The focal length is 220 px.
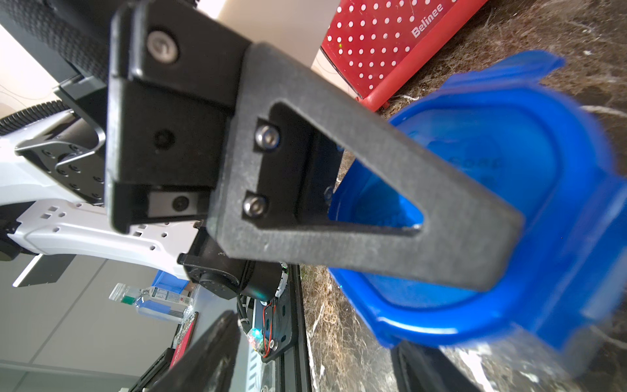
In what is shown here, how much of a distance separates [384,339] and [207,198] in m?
0.077

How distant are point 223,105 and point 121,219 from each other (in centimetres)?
4.5

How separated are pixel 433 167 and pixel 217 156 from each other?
0.064m

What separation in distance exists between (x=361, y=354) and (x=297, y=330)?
0.105 m

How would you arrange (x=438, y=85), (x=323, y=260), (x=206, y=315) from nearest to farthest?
(x=323, y=260) → (x=438, y=85) → (x=206, y=315)

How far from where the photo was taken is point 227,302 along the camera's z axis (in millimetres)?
498

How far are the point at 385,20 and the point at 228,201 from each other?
35.8 cm

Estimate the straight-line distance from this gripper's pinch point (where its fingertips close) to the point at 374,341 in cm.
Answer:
15.4

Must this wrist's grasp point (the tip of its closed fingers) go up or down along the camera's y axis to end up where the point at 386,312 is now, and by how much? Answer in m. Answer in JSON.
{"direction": "up", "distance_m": 0.017}

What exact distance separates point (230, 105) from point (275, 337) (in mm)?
320

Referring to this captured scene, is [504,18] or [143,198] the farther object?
[504,18]

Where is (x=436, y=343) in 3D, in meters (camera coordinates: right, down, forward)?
(0.033, 0.037, 0.059)

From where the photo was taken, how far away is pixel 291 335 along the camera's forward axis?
284 millimetres

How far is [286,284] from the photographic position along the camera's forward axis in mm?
349

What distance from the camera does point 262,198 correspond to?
7.3 cm

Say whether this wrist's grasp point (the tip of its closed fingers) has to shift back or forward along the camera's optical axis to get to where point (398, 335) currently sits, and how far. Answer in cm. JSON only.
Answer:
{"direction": "back", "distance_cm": 2.8}

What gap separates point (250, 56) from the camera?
65mm

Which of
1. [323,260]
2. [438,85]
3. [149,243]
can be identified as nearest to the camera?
[323,260]

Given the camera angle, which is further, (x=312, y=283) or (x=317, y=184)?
(x=312, y=283)

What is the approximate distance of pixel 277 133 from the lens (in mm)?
70

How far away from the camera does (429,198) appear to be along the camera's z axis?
4.8cm

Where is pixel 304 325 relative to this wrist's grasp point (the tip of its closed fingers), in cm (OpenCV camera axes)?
(-1.1, 11.2, 19.7)

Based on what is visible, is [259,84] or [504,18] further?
[504,18]

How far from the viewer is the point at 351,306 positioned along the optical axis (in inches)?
9.87

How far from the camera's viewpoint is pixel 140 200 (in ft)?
0.223

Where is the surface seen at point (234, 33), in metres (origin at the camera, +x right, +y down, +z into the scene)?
(-0.023, -0.044, 0.064)

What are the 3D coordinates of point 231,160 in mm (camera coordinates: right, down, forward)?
(-26, -11, 72)
